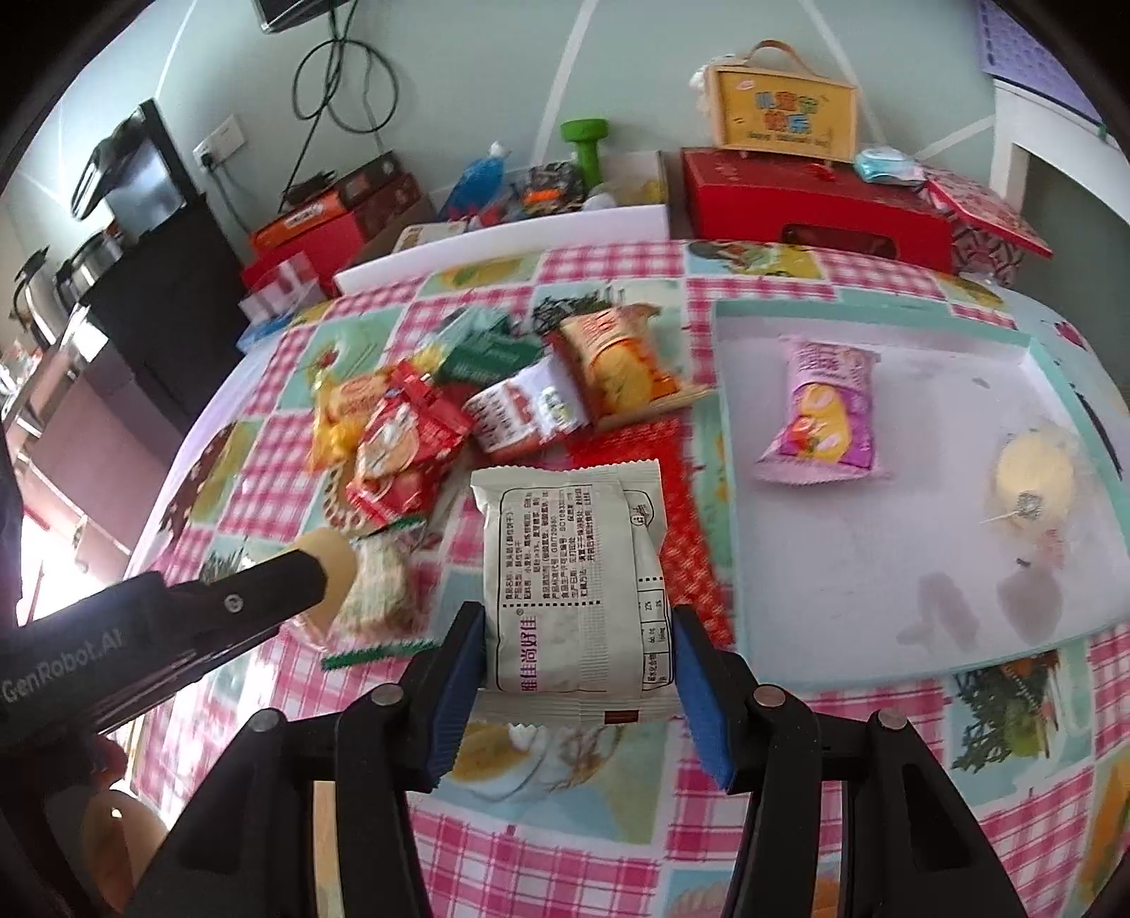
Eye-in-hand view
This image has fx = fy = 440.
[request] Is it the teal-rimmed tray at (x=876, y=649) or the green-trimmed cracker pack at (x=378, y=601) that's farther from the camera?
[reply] green-trimmed cracker pack
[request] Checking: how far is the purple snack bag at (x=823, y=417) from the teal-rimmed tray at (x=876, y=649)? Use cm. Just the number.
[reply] 10.8
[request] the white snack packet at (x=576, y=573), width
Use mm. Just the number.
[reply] 49
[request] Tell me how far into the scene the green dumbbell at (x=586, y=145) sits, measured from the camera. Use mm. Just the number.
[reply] 487
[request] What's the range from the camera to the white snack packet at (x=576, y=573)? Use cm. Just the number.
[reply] 11.7
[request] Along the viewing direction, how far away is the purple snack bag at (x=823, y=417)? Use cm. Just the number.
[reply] 17.4
